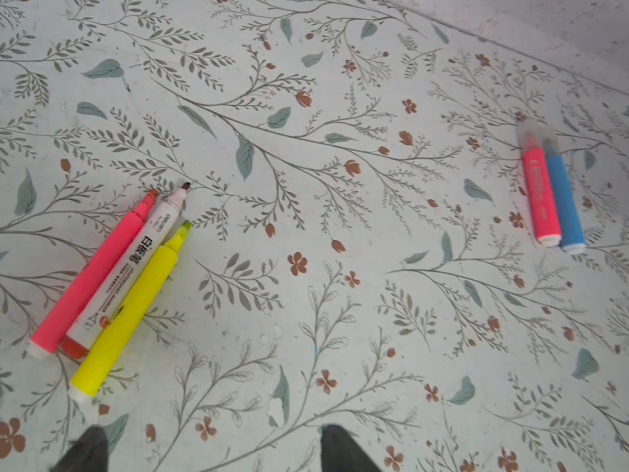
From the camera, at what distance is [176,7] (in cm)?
29.9

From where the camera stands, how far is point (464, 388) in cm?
29.0

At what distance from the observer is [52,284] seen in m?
0.17

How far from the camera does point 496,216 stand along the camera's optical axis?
14.98 inches

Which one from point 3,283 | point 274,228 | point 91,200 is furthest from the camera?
point 274,228

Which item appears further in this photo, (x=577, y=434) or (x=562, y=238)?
(x=562, y=238)

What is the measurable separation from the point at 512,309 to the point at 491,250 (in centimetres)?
5.0

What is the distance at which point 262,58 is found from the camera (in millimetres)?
322

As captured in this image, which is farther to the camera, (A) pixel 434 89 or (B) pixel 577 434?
(A) pixel 434 89

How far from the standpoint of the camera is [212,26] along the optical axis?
0.31 metres

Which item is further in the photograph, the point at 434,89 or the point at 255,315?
the point at 434,89

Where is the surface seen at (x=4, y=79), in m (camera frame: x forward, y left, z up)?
(0.203, 0.224, 0.110)

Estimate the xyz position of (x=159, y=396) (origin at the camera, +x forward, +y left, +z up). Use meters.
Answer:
(0.185, 0.092, -0.091)

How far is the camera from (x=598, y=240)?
432mm

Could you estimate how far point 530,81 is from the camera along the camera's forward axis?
498 mm

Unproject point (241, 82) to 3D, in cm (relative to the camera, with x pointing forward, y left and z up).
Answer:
(30.1, 6.6, 12.8)

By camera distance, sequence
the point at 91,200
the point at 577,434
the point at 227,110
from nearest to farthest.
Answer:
1. the point at 91,200
2. the point at 227,110
3. the point at 577,434

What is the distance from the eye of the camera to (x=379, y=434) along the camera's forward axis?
24.4cm

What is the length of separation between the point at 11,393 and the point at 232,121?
0.780 ft

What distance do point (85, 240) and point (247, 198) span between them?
121 millimetres

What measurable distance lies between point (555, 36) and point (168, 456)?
0.64 m

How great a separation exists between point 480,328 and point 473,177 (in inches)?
5.57

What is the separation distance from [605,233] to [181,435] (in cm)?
45.4
